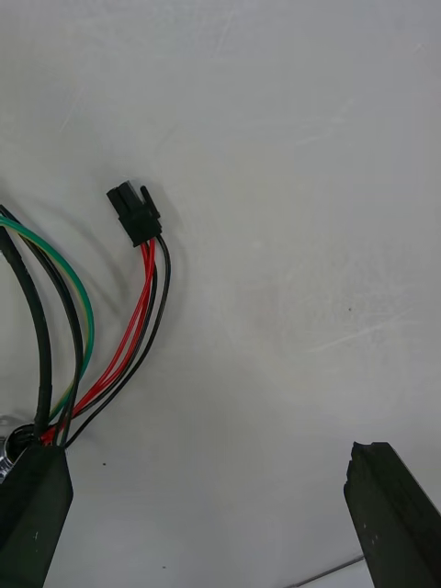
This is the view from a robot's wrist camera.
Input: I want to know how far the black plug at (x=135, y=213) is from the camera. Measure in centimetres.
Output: roughly 16.4 cm
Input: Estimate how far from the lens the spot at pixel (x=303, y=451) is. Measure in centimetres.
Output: roughly 23.8 cm
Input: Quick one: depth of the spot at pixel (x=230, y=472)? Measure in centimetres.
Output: roughly 23.8 cm
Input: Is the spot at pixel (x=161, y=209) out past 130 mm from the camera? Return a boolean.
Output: true
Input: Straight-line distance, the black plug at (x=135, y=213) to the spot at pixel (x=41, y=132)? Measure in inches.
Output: roughly 2.0 in
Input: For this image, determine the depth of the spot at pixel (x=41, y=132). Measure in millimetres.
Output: roughly 152 mm
